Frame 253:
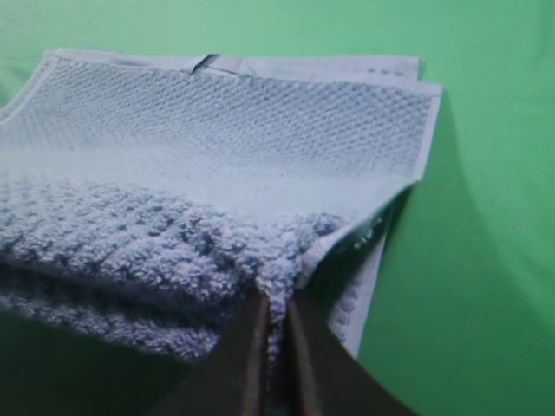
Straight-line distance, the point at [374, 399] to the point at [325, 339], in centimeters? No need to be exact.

2 centimeters

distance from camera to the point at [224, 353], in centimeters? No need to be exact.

8 centimeters

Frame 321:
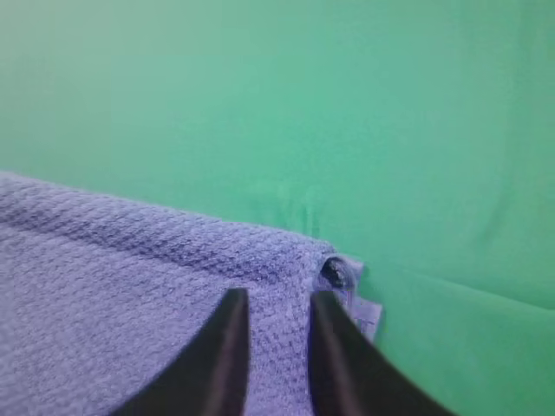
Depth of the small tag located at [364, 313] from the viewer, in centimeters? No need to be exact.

31 centimeters

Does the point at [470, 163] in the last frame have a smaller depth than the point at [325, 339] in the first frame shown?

no

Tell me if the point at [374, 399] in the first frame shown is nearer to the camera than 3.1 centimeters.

no

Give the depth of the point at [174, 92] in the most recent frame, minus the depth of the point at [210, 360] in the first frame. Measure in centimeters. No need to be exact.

27 centimeters

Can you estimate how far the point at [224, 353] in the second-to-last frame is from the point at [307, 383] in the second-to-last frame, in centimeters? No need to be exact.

2 centimeters

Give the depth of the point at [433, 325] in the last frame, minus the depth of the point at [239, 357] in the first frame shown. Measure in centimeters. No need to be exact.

22 centimeters

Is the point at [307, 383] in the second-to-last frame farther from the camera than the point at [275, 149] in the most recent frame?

no

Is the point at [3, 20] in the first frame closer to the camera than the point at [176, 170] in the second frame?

no

